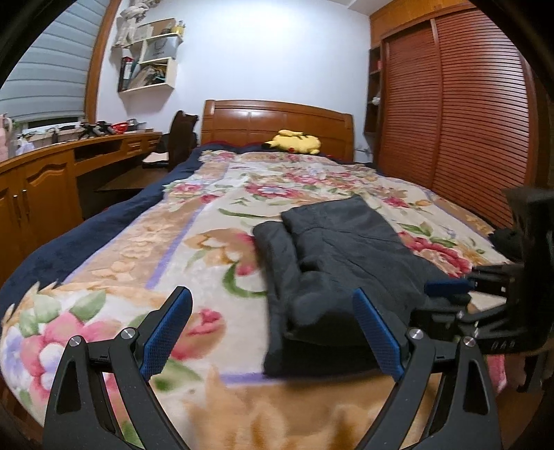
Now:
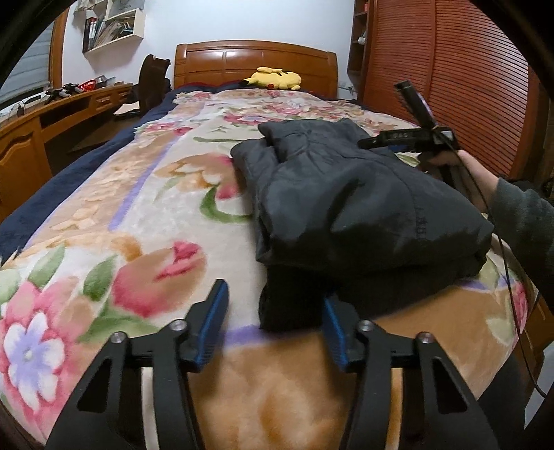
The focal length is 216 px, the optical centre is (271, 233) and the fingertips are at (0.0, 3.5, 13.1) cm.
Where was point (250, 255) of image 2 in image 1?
[260, 325]
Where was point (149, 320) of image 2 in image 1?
[181, 362]
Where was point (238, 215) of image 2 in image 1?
[252, 292]
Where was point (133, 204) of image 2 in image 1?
[167, 269]
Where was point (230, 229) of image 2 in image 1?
[246, 303]
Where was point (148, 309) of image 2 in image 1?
[181, 355]
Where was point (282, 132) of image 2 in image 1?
[300, 227]
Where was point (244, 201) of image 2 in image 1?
[258, 279]
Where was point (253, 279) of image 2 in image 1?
[260, 342]
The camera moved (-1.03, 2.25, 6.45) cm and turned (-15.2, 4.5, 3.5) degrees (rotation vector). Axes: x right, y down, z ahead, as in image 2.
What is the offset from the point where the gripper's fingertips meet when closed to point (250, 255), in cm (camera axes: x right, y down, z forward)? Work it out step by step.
Match in image 1: (260, 325)
Lens distortion: small
Corrected for the turn = (260, 325) rotated by (15.2, -4.5, -3.5) degrees = (248, 264)
Shift in y = 264 - 255 = 9 px, too small to triangulate
Estimated depth ≈ 17.3 cm
Right of the camera = (x - centre x) · depth / focal length = (250 - 271) · 17.3 / 216 = -1.7 cm
Down from the camera = (y - centre y) · depth / focal length = (255 - 233) · 17.3 / 216 = 1.8 cm
Offset = (right, down, depth) - fingertips = (-1.7, 1.8, 17.3) - (0.0, 3.5, 13.1) = (-1.7, -1.7, 4.2) cm
Between the fingers? no
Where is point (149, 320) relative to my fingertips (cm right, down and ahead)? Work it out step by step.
Match in image 1: (181, 362)
Lens distortion: too large to triangulate
Estimated depth ≈ 11.5 cm
Right of the camera ≈ -7.9 cm
Down from the camera ≈ 5.7 cm
Offset = (right, down, depth) - fingertips = (-7.9, 5.7, 11.5) - (0.0, 3.5, 13.1) = (-7.9, 2.2, -1.6) cm
Between the fingers? no
